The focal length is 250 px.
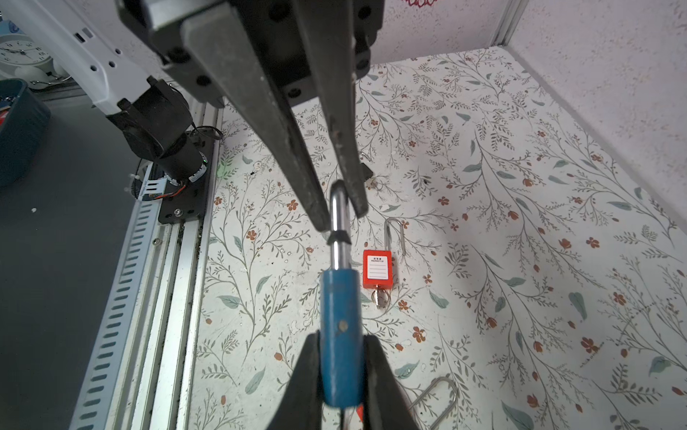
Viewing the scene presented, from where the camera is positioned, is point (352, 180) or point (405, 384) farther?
point (405, 384)

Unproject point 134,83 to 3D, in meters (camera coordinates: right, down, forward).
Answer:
(-0.268, -0.158, 0.309)

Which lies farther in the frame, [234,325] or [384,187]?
[384,187]

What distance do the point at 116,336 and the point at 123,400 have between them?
0.073 meters

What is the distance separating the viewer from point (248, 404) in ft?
0.925

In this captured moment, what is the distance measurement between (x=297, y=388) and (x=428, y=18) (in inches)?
30.48

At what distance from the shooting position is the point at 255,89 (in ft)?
0.281

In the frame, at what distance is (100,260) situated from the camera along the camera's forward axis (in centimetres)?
37.2

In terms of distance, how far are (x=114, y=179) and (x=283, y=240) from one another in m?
0.351

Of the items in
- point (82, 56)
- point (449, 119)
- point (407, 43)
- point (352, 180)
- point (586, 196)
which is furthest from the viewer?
point (407, 43)

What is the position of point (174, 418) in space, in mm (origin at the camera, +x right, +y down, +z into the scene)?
(-191, 213, 282)

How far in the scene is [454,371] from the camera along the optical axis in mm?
289

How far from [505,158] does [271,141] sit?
0.475 m

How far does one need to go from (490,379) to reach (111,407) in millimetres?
430

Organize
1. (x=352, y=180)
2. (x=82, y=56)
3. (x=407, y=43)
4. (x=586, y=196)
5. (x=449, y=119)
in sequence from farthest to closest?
1. (x=407, y=43)
2. (x=449, y=119)
3. (x=586, y=196)
4. (x=82, y=56)
5. (x=352, y=180)

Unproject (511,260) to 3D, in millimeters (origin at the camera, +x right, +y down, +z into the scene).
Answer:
(238, 61, 350)

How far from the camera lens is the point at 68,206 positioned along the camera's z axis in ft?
1.393

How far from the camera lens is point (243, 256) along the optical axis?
0.368 m

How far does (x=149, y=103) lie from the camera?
1.065 feet

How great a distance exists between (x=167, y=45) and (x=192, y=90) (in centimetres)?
1.5

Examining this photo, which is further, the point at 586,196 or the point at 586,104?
the point at 586,104

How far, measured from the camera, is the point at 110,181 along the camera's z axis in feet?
1.469

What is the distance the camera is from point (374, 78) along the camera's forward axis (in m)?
0.571
